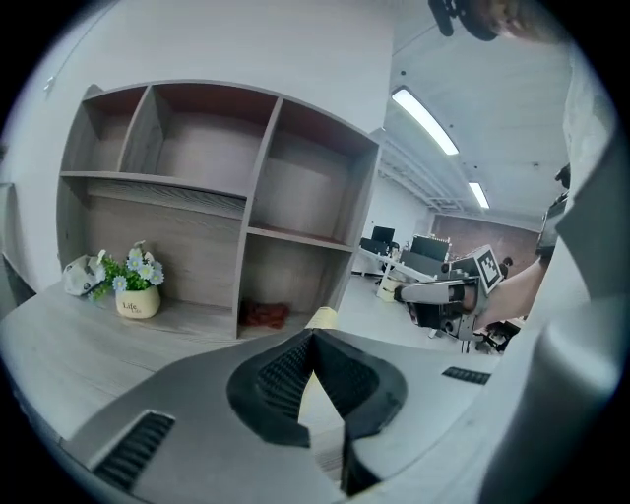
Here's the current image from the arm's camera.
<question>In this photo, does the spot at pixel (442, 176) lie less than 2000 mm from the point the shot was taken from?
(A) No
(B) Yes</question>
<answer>A</answer>
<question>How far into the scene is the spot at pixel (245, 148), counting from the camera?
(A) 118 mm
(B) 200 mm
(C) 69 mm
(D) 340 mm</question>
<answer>D</answer>
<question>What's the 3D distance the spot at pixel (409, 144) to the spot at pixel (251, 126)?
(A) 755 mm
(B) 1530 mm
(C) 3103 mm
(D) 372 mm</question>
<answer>C</answer>
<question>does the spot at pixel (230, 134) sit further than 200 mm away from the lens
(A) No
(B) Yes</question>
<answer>B</answer>
